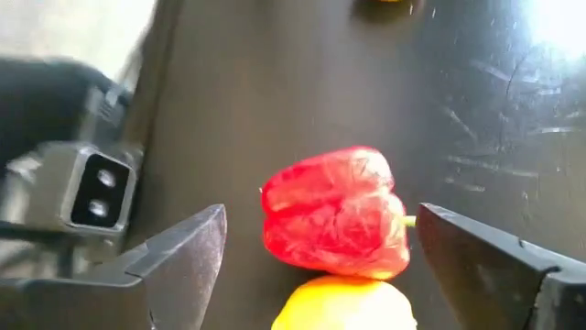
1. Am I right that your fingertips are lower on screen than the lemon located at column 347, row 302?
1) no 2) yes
1)
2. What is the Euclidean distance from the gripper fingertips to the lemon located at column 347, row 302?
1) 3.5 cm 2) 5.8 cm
2)
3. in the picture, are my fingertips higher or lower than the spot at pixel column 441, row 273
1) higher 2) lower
1)
